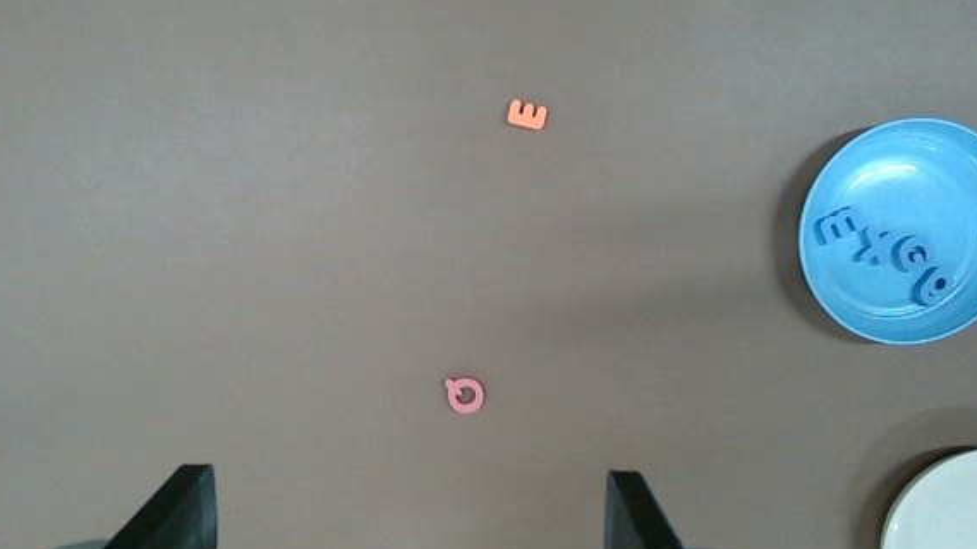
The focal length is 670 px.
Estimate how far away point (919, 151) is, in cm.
58.3
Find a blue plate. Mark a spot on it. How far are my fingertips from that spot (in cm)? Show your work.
Where the fingertips would meet: pixel (411, 502), depth ~ 16.4 cm
Blue plate: pixel (900, 210), depth ~ 59.3 cm
Ahead = object depth - fingertip depth = 59.3 - 16.4 = 42.9 cm
Right of the fingertips ~ 41.2 cm
Down from the fingertips ~ -9.9 cm
Distance = sqrt(ahead**2 + right**2 + down**2) = sqrt(42.9**2 + 41.2**2 + (-9.9)**2) = 60.3 cm
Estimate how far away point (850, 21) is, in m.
0.583
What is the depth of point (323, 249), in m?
0.603
